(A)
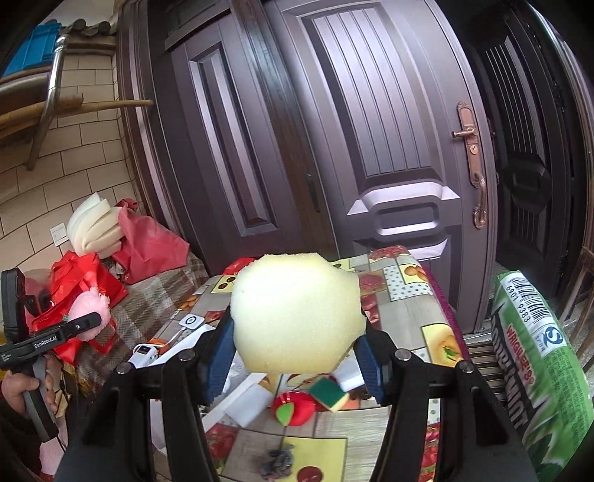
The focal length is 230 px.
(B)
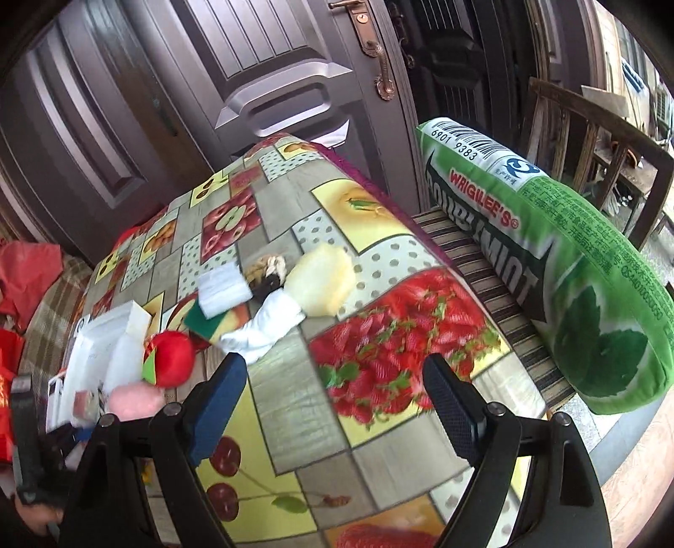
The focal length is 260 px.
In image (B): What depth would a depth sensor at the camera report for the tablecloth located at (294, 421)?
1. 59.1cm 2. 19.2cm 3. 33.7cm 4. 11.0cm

2.

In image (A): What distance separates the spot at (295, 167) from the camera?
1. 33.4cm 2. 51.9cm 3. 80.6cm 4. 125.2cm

3.

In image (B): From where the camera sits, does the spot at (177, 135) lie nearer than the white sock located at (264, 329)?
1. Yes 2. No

2.

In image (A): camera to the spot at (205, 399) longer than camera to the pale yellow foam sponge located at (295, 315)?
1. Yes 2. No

2.

